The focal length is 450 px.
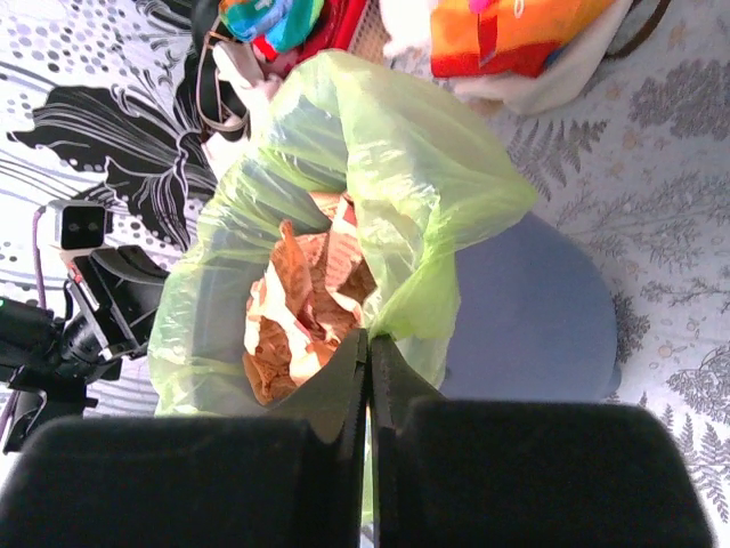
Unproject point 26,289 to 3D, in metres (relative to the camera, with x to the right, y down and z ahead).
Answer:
(-0.571, 0.015, 0.735)

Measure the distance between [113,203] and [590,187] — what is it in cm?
78.6

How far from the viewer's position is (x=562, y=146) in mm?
449

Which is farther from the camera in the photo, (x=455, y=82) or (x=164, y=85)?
(x=164, y=85)

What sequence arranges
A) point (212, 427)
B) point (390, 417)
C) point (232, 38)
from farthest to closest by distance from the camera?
point (232, 38) → point (390, 417) → point (212, 427)

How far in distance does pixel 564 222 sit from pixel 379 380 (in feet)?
1.294

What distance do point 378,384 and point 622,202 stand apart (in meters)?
0.382

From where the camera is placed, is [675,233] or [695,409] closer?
[695,409]

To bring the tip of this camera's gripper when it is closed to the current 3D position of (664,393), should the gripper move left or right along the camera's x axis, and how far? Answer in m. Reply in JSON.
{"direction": "right", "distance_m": 0.225}

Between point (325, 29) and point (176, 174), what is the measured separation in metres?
0.414

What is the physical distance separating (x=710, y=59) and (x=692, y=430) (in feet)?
0.971

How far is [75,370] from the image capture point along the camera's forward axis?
431mm

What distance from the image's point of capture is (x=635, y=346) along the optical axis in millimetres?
355

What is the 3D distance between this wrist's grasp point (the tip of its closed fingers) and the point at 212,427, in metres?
0.116

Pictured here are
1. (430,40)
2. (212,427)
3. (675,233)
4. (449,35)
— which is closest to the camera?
(212,427)

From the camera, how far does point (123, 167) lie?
32.11 inches

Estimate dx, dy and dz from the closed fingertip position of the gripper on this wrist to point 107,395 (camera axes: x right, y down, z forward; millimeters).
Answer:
(-487, 198, 676)

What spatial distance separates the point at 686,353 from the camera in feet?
1.070

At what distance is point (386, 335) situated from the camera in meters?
0.132

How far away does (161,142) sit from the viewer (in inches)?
33.64

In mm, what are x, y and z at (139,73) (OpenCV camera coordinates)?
(-426, -388, 822)

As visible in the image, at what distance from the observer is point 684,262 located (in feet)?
1.119

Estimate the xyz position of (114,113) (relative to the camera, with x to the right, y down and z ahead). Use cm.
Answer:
(-46.1, -30.5, 80.0)

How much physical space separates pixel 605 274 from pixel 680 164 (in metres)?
0.106

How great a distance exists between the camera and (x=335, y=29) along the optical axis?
2.125ft

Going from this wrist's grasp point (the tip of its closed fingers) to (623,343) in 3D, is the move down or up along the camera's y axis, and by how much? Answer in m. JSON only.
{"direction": "down", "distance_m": 0.033}

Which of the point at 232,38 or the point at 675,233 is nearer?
the point at 675,233
